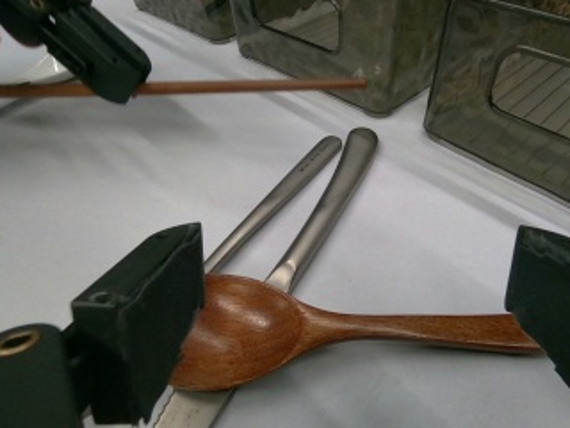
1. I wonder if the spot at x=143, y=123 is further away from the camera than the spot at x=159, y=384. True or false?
True.
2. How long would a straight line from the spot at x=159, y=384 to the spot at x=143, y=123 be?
217 mm.
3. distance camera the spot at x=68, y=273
179 mm.
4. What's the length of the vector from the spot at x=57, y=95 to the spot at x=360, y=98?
174 mm.
